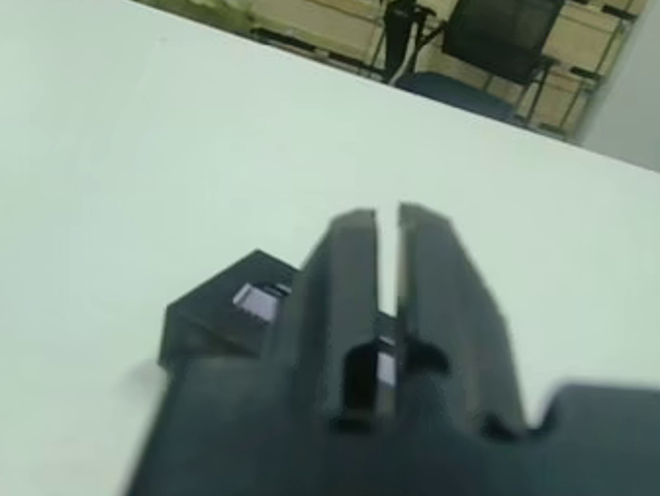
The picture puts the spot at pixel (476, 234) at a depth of 0.36 m.
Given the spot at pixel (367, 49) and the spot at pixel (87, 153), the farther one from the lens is the spot at pixel (367, 49).
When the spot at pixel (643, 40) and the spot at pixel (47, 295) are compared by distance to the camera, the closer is the spot at pixel (47, 295).
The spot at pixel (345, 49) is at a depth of 2.55 m.
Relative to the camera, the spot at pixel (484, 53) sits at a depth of 2.39 m.
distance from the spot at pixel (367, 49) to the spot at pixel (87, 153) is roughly 2.39 m
